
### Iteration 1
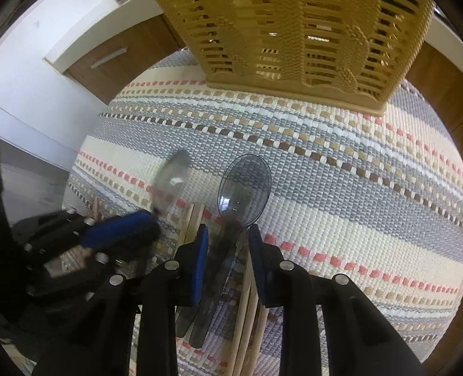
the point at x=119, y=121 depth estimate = 8.0 in

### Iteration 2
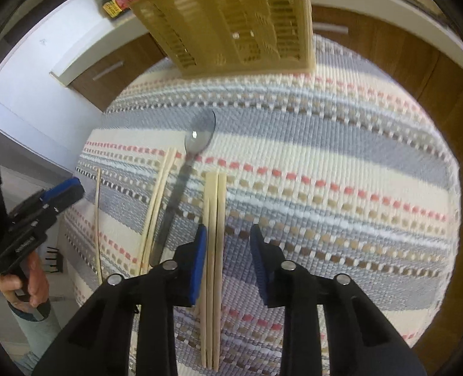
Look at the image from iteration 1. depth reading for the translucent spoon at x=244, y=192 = 5.4 in
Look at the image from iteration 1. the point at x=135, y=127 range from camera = 7.4 in

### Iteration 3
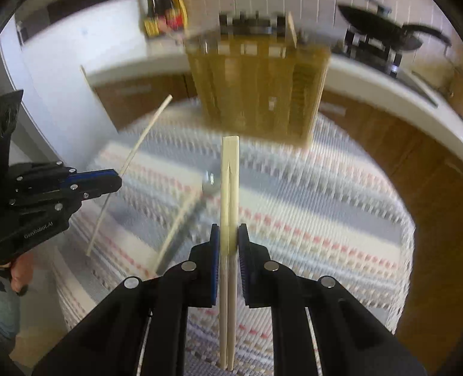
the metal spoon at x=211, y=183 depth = 9.9 in
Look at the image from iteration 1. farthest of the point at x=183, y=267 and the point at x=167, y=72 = the point at x=167, y=72

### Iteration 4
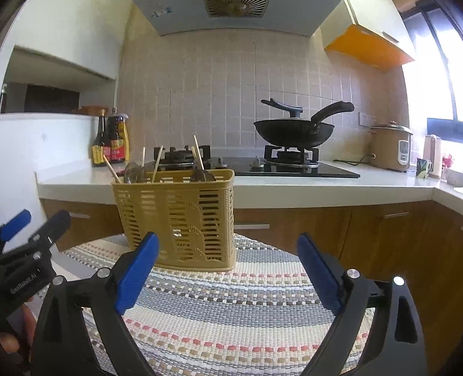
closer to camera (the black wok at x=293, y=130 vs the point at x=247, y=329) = the point at x=247, y=329

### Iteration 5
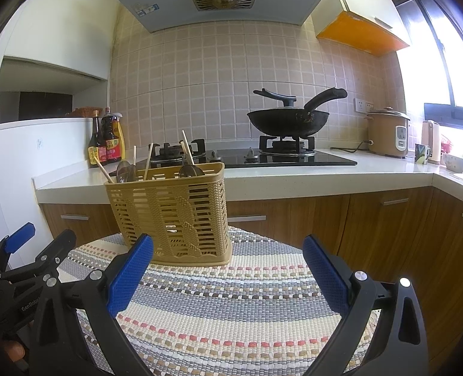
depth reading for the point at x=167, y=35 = 28.6 in
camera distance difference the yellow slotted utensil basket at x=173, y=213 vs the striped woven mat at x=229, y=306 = 1.8 in
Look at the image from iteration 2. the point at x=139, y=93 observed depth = 10.1 in
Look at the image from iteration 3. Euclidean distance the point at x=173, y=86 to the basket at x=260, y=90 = 11.6 in
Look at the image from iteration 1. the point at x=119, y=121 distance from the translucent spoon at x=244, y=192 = 7.7 in
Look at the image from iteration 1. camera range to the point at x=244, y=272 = 4.9 in
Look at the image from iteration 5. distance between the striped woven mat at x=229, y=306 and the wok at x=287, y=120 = 20.5 in
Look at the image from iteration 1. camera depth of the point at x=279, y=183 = 5.2 in
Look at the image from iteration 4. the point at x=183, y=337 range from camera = 5.9 in
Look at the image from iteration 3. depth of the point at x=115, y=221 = 9.2 in
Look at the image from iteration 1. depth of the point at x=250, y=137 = 5.7 in
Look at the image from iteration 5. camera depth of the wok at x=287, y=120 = 20.9 in
